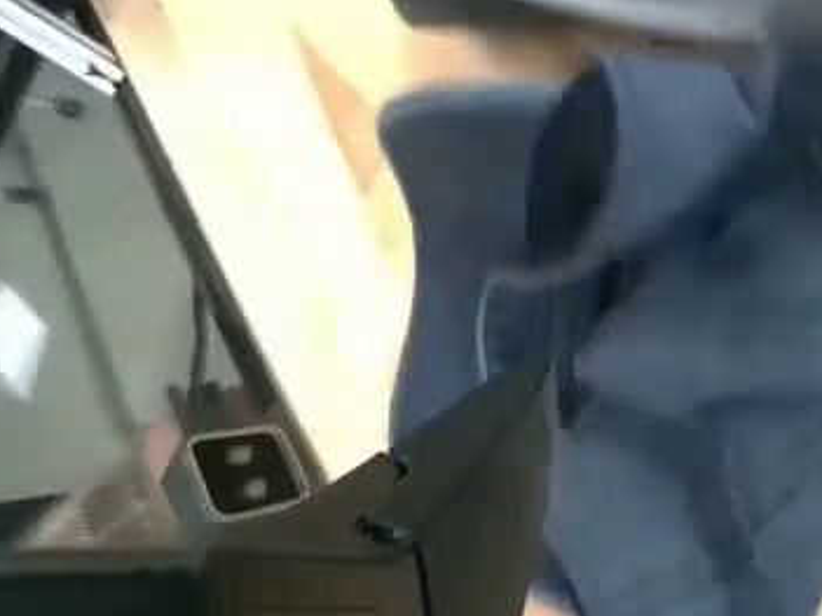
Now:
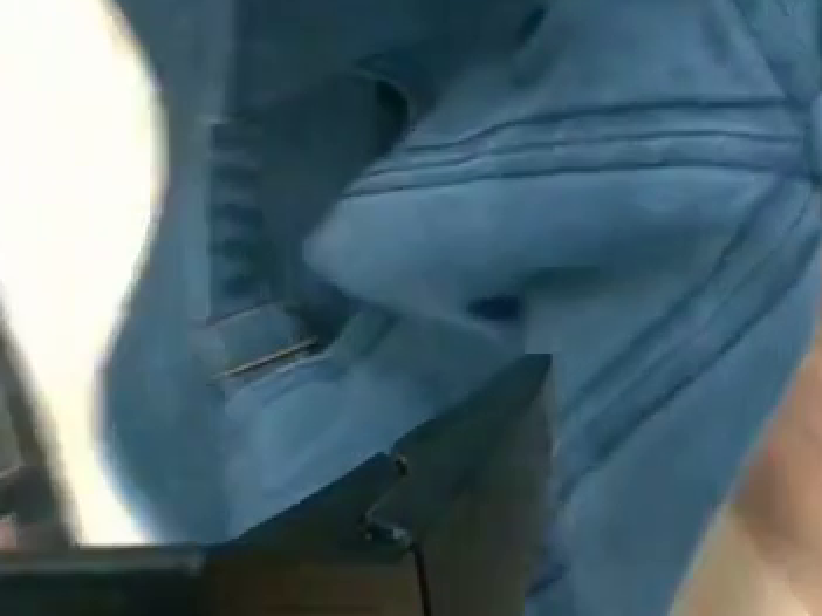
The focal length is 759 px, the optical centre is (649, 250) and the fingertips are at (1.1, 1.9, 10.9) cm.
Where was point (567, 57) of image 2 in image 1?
[755, 264]
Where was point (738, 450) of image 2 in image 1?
out of view
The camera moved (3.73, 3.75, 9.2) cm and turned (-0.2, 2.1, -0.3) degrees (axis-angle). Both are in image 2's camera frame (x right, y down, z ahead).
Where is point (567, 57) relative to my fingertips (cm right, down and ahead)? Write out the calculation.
Match in image 1: (755, 264)
Lens distortion: small
Corrected for the turn = (755, 264) rotated by (0.2, -2.1, 0.3) degrees = (727, 262)
Shift in y = 262 - 57 = 205 px
Pixels from centre = 262 - 250 = 12 px
Depth = (focal length * move down - pixels from centre * move ahead) / shift = (759 * 3.75 - 12 * 9.2) / 205 = (2846.25 - 110.4) / 205 = 2735.85 / 205 = 13.3 cm
Right of the camera = (x - centre x) * depth / focal length = (567 - 649) * 13.3 / 759 = -1.4 cm
Down from the camera = (y - centre y) * depth / focal length = (57 - 250) * 13.3 / 759 = -3.4 cm
Offset = (right, down, depth) - fingertips = (-1.4, -3.4, 13.3) - (1.1, 1.9, 10.9) = (-2.5, -5.3, 2.4) cm
Would closing now pinch that exact spot? no
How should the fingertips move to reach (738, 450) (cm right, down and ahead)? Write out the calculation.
Match in image 1: out of view, so can't triangulate
Estimated depth ~ 12.1 cm
Right of the camera = (x - centre x) * depth / focal length = (738 - 649) * 12.1 / 759 = 1.4 cm
Down from the camera = (y - centre y) * depth / focal length = (450 - 250) * 12.1 / 759 = 3.2 cm
Offset = (right, down, depth) - fingertips = (1.4, 3.2, 12.1) - (1.1, 1.9, 10.9) = (0.3, 1.3, 1.2) cm
Would closing now pinch that exact spot? maybe
